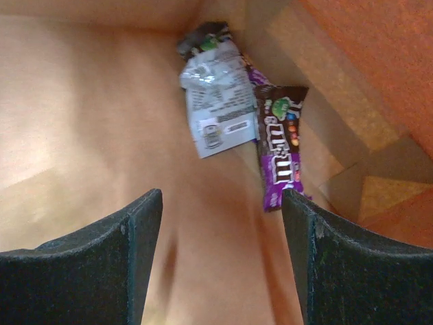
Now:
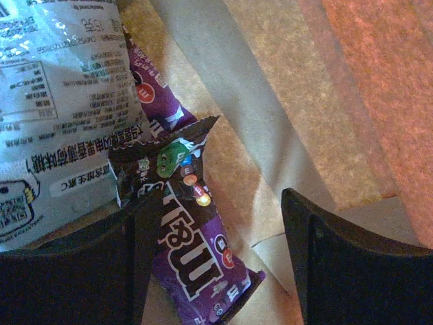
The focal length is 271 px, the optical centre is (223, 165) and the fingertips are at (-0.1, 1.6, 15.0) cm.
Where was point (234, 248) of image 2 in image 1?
[302, 175]
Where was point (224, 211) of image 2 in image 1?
[303, 157]
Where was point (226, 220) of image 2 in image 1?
[303, 161]
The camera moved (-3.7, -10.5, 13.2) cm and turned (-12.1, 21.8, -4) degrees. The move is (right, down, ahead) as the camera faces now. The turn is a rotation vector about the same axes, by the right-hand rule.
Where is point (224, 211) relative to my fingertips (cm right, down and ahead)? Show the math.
In image 1: (303, 157)
Lens distortion: small
Corrected for the turn = (303, 157) rotated by (12.1, -21.8, 4) degrees = (200, 101)
Parallax in y = 101 − 211 = -110 px
Pixels from centre = 101 − 165 = -64 px
Depth = (focal length × move down − pixels from centre × move ahead) ÷ parallax = (271 × (-10.5) − (-64) × 13.2) ÷ (-110) = (-2845.5 − (-844.8)) ÷ (-110) = -2000.7 ÷ (-110) = 18.2 cm
Right of the camera = (x − centre x) × depth ÷ focal length = (224 − 223) × 18.2 ÷ 271 = 0.1 cm
Down from the camera = (y − centre y) × depth ÷ focal length = (211 − 165) × 18.2 ÷ 271 = 3.1 cm
Offset = (right, down, depth) − fingertips = (0.1, 3.1, 18.2) − (-0.1, 1.6, 15.0) = (0.2, 1.5, 3.2) cm
Between the fingers? no
